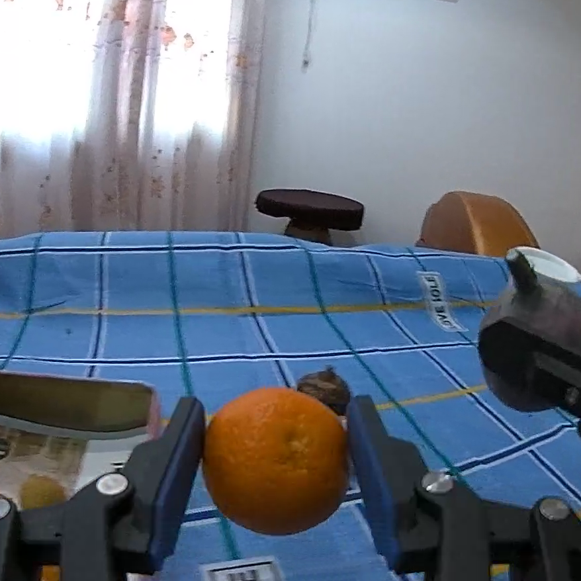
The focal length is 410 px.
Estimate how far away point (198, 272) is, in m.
0.425
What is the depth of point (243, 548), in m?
0.179
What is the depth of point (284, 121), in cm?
245.4
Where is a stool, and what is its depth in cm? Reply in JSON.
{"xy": [310, 211], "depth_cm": 206.1}
